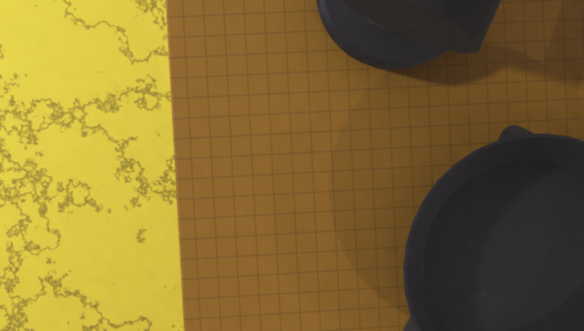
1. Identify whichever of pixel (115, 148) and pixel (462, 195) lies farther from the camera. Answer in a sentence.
Pixel (115, 148) is further.
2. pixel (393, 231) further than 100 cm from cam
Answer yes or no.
no
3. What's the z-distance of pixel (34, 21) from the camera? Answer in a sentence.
The camera is 146.6 cm from pixel (34, 21).
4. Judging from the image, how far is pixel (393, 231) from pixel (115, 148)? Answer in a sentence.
I'd say 87.5 cm.
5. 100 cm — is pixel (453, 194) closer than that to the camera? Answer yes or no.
yes
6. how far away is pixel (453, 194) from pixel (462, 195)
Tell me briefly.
roughly 0.8 cm
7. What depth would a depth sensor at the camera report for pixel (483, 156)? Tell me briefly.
Estimated at 69.0 cm.
